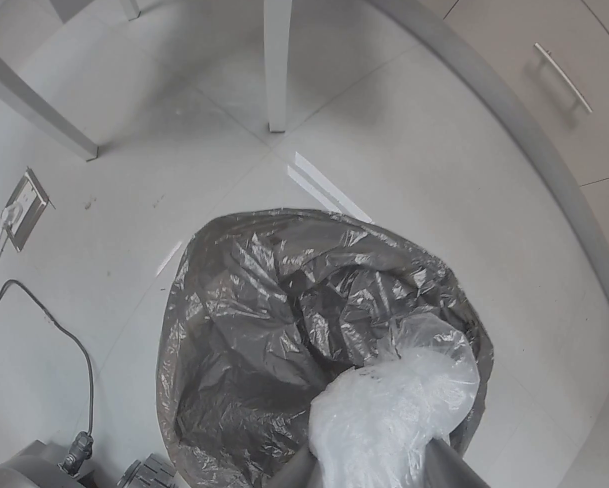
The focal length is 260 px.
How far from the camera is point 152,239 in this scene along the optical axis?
1.304 feet

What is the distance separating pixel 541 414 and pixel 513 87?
2.574 feet

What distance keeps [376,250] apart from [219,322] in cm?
10.5

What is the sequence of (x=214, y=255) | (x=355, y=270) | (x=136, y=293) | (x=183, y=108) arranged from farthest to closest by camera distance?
(x=183, y=108), (x=136, y=293), (x=214, y=255), (x=355, y=270)

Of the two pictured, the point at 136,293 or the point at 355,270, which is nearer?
the point at 355,270

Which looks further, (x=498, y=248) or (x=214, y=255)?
(x=498, y=248)

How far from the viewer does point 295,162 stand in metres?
0.437

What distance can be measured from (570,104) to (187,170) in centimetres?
67.2

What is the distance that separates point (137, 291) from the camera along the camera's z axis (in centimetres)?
38.2

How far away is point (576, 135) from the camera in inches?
12.58

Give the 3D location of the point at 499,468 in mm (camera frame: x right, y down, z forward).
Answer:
(454, 538, 357)

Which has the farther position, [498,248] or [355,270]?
[498,248]

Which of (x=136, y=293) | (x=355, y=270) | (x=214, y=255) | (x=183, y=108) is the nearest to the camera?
(x=355, y=270)

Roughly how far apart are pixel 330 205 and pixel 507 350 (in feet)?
1.563

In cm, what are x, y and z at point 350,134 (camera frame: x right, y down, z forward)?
(7.4, -19.6, 45.4)

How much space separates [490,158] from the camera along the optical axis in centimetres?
47.9

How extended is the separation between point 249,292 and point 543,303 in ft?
2.154

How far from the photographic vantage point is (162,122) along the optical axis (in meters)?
0.431

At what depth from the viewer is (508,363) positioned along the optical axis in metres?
0.404

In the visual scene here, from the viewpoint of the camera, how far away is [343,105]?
0.464 m

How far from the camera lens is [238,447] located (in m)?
0.148

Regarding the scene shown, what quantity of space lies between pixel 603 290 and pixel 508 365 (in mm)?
516

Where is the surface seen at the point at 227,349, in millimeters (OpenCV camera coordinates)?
(-49, 62, 152)
